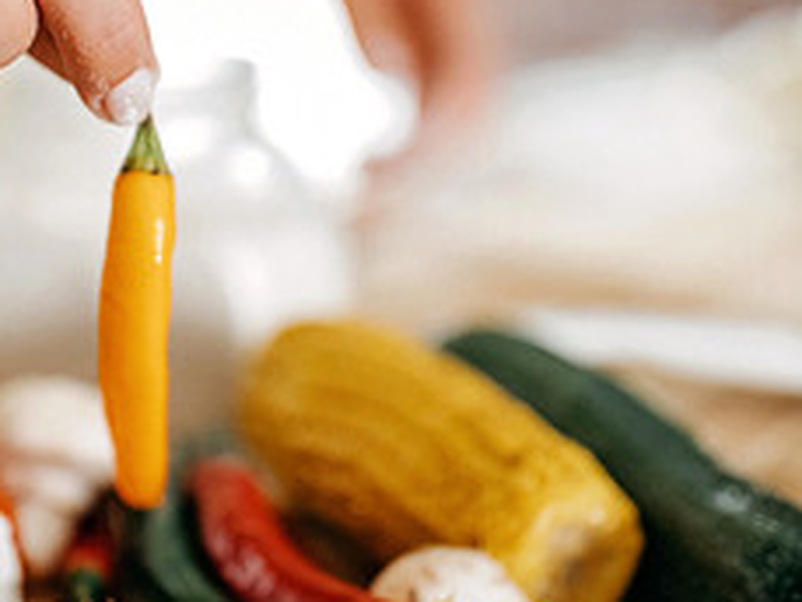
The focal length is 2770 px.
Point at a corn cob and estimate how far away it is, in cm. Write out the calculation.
Position in the image: (439, 467)
Endpoints: (253, 362), (632, 572)
Span in pixels = √((632 − 253)² + (572 − 362)²) = 433 px
Actual span ≈ 11.5 cm
Distance from the camera = focal length × actual span / span in pixels = 2770 × 11.5 / 433 = 73.6 cm
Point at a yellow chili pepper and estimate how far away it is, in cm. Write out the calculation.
Position in the image: (138, 320)
Endpoints: (134, 505), (148, 117)
Span in pixels = √((148 − 134)² + (505 − 117)²) = 388 px
Actual span ≈ 9.3 cm
Distance from the camera = focal length × actual span / span in pixels = 2770 × 9.3 / 388 = 66.4 cm
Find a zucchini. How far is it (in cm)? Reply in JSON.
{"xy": [754, 561], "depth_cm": 67.0}
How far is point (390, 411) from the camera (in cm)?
75.2
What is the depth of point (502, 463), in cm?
71.6
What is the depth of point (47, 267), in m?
0.843
